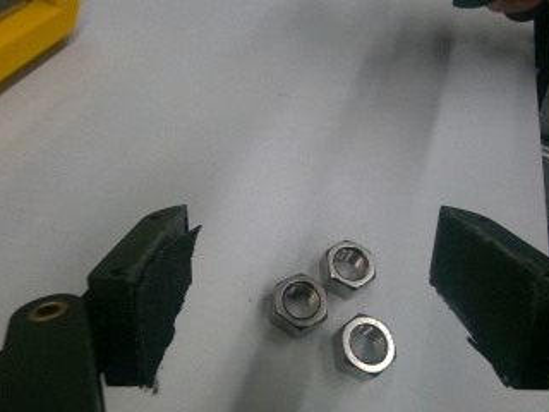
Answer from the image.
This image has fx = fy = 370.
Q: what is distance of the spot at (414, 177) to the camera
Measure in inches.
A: Close to 8.0 in.
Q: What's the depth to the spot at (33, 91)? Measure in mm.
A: I'd estimate 197 mm.
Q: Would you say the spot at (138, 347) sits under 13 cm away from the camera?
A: Yes.
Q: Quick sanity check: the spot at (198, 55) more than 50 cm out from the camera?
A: No.
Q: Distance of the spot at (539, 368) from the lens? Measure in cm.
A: 6.9 cm or so.
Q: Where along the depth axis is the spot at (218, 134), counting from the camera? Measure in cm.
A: It's about 20.0 cm away.
